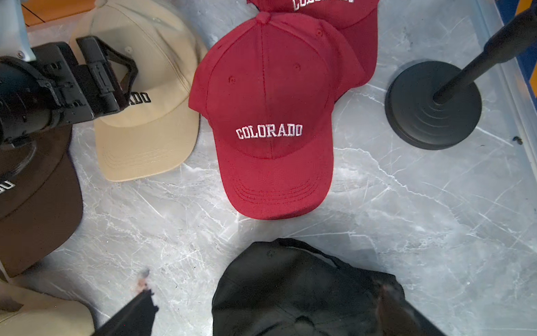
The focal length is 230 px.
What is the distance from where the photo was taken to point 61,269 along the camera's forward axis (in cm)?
34.1

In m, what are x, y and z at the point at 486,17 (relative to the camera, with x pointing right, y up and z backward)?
(0.331, 0.212, -0.356)

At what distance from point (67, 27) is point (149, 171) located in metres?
0.321

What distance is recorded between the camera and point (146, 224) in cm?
33.9

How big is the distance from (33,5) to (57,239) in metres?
0.409

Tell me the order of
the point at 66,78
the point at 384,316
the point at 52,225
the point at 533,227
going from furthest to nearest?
the point at 52,225 > the point at 533,227 > the point at 66,78 > the point at 384,316

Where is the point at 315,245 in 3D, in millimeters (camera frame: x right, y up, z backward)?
(63, -97, -306)

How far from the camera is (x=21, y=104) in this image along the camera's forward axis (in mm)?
186

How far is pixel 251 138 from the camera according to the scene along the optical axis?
0.276 meters

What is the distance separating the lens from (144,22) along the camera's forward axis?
303 mm

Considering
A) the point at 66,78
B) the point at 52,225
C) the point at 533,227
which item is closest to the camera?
the point at 66,78

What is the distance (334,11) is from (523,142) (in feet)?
0.983

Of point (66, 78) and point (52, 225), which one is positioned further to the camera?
point (52, 225)

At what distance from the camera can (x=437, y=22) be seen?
0.345 m

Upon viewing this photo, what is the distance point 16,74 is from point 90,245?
9.61 inches

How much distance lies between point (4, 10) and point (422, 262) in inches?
19.30

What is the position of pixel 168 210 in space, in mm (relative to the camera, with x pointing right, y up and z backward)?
(-148, -59, -339)

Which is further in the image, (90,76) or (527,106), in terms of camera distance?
(527,106)

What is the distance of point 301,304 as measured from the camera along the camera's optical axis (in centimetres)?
19.7

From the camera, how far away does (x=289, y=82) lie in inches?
9.51

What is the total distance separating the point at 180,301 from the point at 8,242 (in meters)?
0.265

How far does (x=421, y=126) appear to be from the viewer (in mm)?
303

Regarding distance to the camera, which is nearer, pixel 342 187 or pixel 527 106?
pixel 342 187
